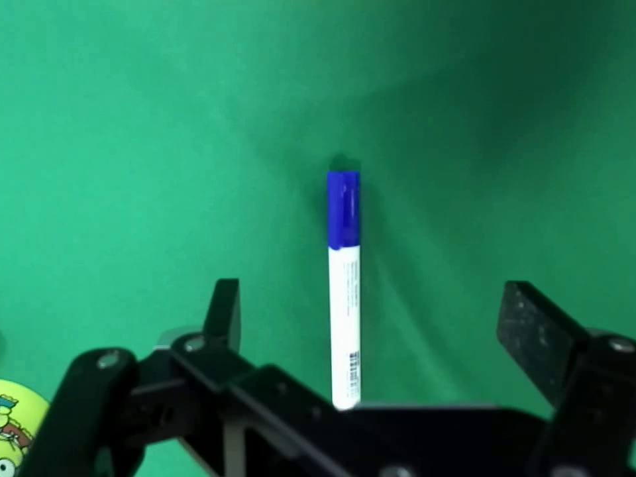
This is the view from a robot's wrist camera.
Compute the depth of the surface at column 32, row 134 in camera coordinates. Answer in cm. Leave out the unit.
23.4
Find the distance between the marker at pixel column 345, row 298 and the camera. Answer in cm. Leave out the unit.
25.0
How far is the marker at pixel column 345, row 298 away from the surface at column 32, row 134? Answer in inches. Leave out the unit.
7.0
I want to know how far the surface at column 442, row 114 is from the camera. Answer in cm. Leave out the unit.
24.5
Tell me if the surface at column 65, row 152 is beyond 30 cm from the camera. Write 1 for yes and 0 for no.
0
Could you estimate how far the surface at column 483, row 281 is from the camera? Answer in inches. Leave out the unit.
10.4
